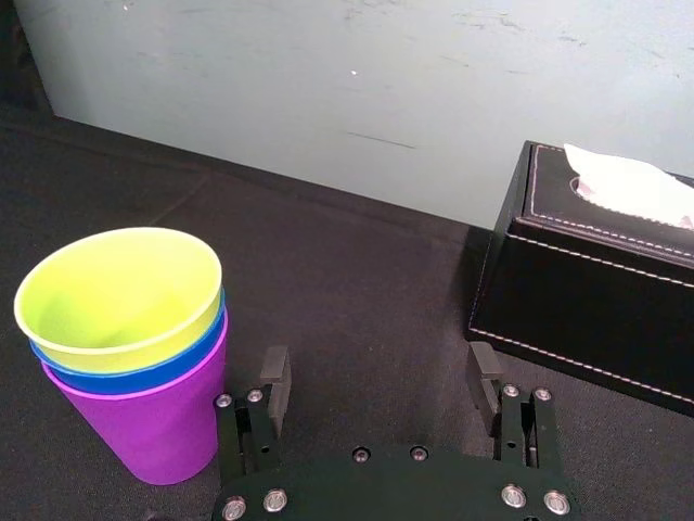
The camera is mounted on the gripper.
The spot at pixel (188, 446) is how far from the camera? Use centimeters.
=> Around 17.3 centimeters
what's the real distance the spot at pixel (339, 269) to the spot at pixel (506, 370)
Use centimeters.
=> Around 13.7 centimeters
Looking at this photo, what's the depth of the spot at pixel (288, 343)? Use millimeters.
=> Around 264 millimeters
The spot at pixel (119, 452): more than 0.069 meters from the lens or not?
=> Yes
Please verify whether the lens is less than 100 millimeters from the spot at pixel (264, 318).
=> No
